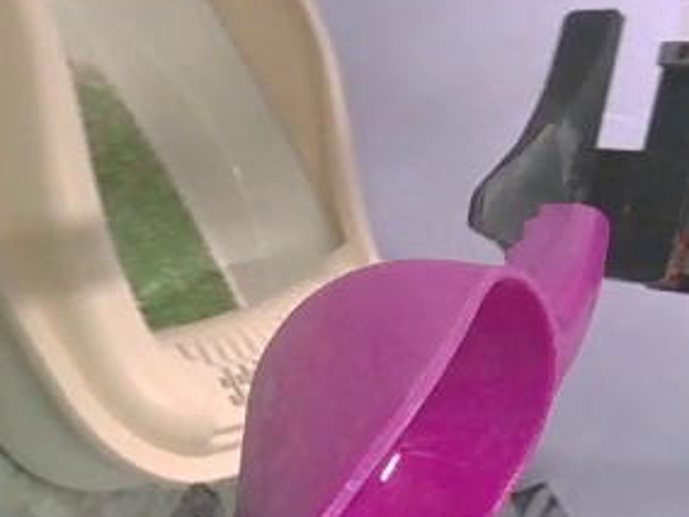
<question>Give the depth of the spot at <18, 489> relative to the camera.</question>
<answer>468 millimetres</answer>
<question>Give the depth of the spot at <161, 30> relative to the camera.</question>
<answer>680 millimetres</answer>
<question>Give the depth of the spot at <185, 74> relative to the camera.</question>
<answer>679 millimetres</answer>
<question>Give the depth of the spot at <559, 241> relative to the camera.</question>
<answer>259 millimetres</answer>
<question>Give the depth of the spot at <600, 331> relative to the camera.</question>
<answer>847 millimetres</answer>
